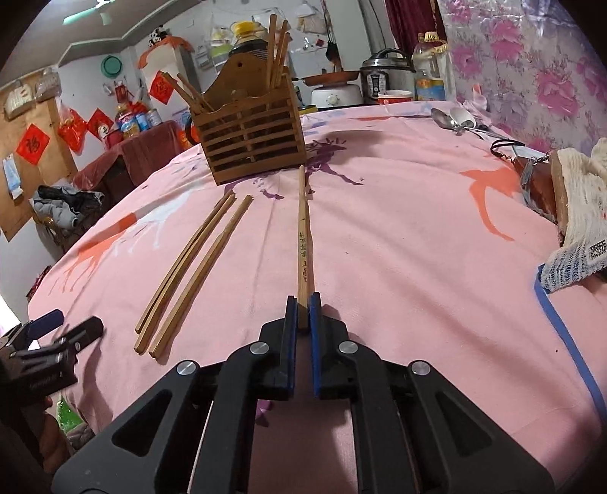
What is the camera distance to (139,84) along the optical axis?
194.5cm

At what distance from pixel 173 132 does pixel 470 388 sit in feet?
8.153

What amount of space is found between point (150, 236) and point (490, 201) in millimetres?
374

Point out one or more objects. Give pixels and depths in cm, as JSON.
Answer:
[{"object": "chopstick", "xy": [304, 243], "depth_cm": 16.6}, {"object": "pink tablecloth", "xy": [398, 266], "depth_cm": 13.2}]

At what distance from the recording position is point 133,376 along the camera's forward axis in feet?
0.328

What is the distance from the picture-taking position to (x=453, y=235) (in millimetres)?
141

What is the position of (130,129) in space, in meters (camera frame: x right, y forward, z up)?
(-1.418, 1.349, 0.926)

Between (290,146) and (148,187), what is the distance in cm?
44.2

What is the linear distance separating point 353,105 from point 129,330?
97.3 cm

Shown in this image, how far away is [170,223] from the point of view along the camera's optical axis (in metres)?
0.270

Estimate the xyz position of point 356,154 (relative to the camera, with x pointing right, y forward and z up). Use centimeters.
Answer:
(7.3, 30.0, 12.2)

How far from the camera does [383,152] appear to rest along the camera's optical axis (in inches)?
11.30

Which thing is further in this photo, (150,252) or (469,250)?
(150,252)

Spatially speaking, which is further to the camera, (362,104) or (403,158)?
(362,104)

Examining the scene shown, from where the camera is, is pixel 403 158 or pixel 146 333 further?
pixel 403 158

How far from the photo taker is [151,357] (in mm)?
112

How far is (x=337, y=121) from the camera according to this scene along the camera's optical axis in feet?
1.697

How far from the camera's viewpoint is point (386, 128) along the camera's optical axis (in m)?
0.398
